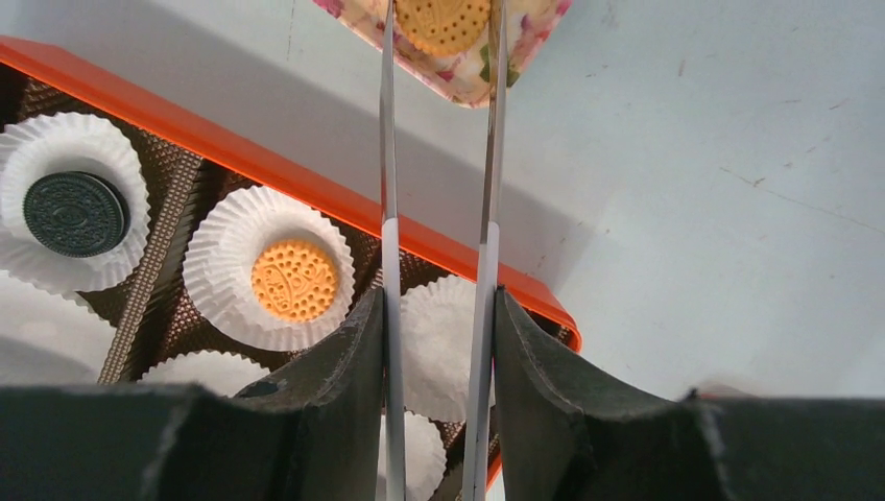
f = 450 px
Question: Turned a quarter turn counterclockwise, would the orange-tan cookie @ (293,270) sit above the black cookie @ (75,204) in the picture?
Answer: Yes.

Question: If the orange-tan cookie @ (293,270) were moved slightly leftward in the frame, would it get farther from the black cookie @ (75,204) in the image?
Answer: No.

